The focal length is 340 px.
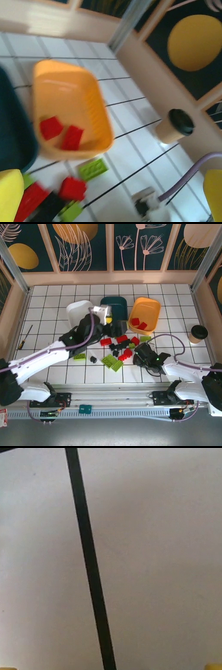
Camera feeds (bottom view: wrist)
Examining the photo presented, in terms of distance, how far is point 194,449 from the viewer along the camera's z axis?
0.096 m

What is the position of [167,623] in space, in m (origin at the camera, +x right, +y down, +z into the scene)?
(0.016, 0.019, 0.099)

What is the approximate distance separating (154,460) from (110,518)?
0.021m

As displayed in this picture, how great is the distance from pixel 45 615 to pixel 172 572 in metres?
0.042

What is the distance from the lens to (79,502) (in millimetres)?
105

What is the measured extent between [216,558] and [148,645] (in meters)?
0.032

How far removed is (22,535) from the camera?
4.31 inches

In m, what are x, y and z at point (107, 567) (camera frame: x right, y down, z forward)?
(-0.001, 0.003, 0.103)

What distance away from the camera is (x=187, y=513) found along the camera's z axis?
0.319 ft

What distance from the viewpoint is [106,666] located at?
10.4 cm

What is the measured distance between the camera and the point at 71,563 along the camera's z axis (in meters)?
0.106

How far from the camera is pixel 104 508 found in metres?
0.103

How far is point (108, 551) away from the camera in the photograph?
0.103 m

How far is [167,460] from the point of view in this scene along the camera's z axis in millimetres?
98

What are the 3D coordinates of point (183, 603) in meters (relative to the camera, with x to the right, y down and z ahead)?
(0.021, 0.013, 0.098)

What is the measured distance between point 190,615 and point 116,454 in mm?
52
